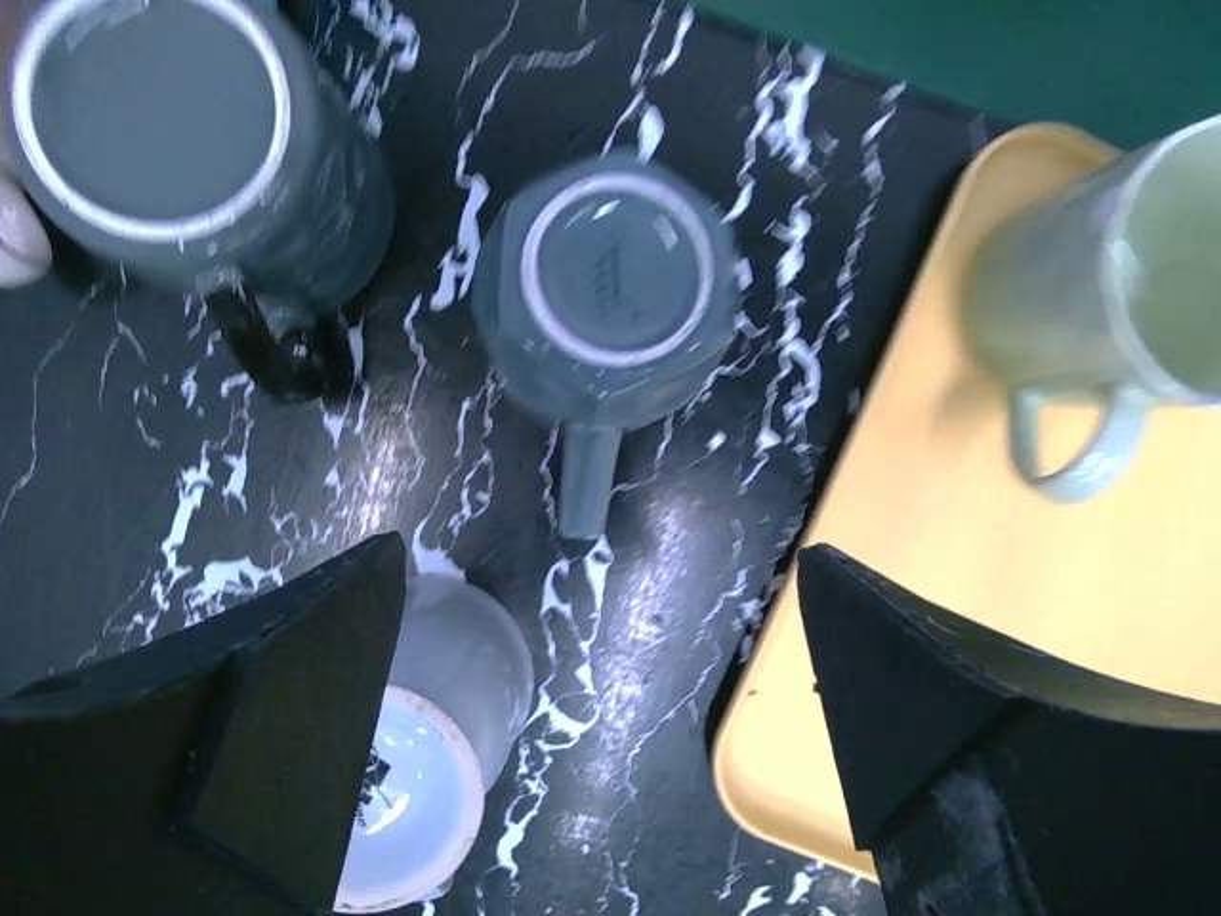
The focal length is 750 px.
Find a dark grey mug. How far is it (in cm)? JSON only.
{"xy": [603, 306], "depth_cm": 18.2}
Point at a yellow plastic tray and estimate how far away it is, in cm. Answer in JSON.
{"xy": [1109, 581], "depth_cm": 31.2}
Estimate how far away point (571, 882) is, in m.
0.303
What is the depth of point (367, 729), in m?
0.128
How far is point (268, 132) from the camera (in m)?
0.197
